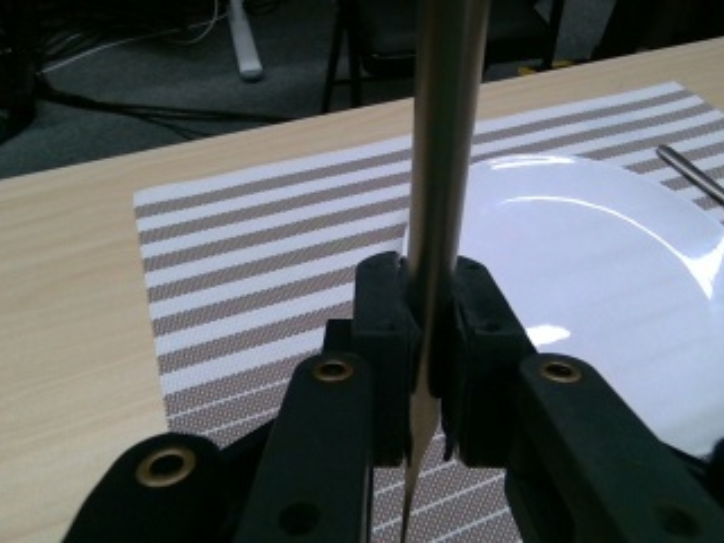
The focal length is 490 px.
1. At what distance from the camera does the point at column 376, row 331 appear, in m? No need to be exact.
Looks like 0.08 m.
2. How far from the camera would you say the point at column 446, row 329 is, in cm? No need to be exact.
Somewhere near 9 cm.
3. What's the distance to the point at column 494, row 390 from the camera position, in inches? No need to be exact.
Somewhere near 3 in.
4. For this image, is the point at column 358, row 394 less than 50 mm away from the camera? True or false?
False.
